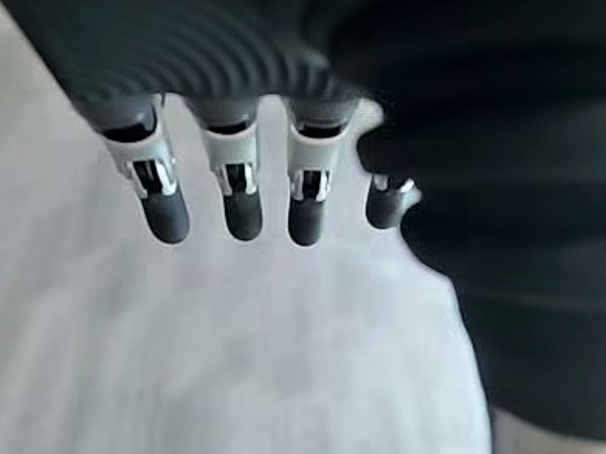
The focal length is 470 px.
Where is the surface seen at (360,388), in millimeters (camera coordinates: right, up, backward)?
(92, -259, -733)

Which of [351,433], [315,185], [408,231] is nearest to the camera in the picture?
[408,231]

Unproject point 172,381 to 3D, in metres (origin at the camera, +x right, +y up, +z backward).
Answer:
(-0.177, -0.210, -0.611)

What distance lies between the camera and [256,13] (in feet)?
0.23

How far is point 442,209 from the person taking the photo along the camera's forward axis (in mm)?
74

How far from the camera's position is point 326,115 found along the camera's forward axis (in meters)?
0.14

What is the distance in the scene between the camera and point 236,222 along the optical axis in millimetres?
195

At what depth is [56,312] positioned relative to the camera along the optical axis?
23.28 inches

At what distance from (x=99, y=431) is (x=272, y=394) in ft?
0.78

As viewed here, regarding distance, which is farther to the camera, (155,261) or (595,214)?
(155,261)

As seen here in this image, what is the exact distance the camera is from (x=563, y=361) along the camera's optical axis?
0.238 feet

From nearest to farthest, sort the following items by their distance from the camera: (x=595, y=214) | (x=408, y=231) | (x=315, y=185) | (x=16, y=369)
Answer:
(x=595, y=214) → (x=408, y=231) → (x=315, y=185) → (x=16, y=369)

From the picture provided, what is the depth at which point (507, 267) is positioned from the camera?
6.7cm

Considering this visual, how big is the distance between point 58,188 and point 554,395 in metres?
0.75

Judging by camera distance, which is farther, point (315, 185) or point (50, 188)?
point (50, 188)

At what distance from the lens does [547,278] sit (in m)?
0.07

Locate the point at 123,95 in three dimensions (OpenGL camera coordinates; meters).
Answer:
(-0.034, 0.025, -0.092)

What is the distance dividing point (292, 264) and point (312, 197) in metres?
0.66

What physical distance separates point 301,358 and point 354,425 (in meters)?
0.13

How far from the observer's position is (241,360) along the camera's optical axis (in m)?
0.67

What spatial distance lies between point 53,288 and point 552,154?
26.12 inches

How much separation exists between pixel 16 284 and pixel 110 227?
160 millimetres

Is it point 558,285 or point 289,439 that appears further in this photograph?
point 289,439
